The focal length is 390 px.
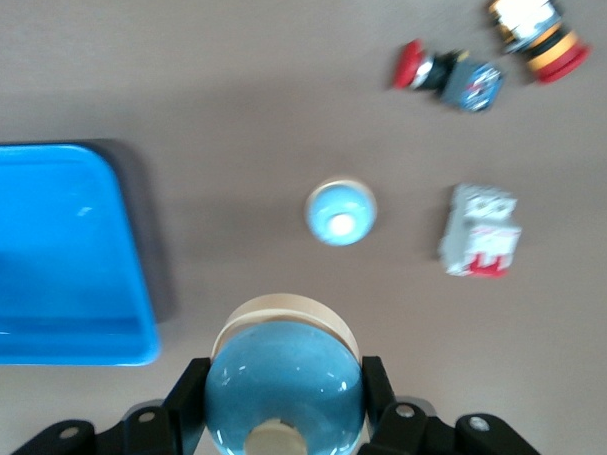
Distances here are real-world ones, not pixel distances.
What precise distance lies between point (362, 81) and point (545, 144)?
17.5cm

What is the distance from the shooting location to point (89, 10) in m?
0.328

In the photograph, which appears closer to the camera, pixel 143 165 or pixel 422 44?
pixel 422 44

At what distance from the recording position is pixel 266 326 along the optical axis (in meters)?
0.132

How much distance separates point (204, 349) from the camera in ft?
1.574

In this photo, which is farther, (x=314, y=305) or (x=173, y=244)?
(x=173, y=244)

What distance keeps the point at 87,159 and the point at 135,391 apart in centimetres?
33.4

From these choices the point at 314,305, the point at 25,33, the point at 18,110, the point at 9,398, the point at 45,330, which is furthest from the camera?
the point at 9,398

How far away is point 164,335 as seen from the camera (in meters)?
0.475

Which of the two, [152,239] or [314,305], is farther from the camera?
[152,239]

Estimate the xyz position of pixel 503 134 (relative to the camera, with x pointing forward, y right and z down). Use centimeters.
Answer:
(34.2, 17.9, -8.3)

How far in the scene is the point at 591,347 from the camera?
0.430 m

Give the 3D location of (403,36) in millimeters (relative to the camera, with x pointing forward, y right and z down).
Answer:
(316, 82, -157)

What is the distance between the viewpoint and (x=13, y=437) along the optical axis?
589 millimetres

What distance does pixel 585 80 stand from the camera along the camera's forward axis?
31.7 centimetres

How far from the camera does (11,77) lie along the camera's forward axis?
357mm

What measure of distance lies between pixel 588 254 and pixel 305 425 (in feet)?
1.294

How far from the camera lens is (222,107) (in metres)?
0.353

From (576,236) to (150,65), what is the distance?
434 millimetres

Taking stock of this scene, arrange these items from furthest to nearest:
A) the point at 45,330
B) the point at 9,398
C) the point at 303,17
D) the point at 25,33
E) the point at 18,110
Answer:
the point at 9,398, the point at 45,330, the point at 18,110, the point at 25,33, the point at 303,17

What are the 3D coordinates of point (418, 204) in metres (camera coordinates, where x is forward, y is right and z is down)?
(0.376, 0.112, -0.022)

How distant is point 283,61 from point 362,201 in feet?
0.456

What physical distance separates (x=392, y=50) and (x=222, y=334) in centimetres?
27.6
